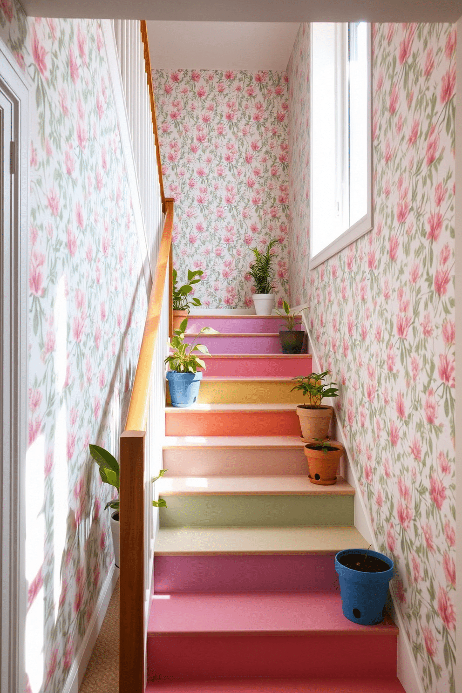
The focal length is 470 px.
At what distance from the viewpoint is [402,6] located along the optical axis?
1066 millimetres

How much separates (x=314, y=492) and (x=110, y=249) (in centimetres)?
135

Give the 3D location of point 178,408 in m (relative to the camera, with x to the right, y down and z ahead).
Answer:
(-0.28, 0.33, 2.49)

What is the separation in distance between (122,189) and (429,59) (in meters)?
1.36

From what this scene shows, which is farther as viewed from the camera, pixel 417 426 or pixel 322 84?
pixel 322 84

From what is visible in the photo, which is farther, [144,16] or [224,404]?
[224,404]

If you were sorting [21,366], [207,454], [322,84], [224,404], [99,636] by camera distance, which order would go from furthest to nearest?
[322,84], [224,404], [207,454], [99,636], [21,366]

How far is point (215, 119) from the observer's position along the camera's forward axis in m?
4.40

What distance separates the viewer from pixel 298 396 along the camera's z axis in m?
2.70

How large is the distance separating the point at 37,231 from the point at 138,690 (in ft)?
4.34

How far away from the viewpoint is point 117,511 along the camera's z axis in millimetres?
1863

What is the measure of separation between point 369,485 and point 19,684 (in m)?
1.37

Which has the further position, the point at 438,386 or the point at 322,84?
the point at 322,84

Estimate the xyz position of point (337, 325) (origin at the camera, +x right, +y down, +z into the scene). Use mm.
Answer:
(564, -112, 2463)

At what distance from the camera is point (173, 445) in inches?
87.1

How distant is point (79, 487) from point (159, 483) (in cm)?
55

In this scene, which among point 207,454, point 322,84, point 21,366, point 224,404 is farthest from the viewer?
point 322,84

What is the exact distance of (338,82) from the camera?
3062 millimetres

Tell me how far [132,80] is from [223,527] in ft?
6.95

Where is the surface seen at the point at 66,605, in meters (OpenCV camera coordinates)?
(-0.50, 0.79, 1.41)

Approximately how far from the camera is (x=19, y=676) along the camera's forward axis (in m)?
1.07

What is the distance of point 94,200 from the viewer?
1725 millimetres

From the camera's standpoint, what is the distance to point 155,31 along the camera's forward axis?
12.5ft
